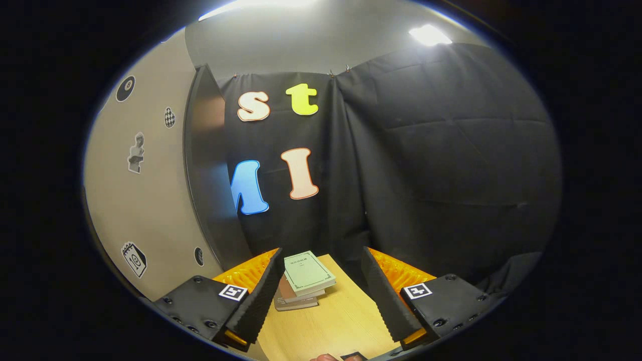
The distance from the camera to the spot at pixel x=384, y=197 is 29.6 in.
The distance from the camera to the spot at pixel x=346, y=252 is 35.2 in.
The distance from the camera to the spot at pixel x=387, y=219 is 29.2 in.
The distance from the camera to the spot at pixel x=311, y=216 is 33.7 in.
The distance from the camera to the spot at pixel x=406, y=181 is 26.2 in.
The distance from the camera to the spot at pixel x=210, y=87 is 11.8 in.
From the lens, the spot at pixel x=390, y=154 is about 28.1 in away.
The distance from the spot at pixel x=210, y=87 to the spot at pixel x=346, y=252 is 43.6 in.
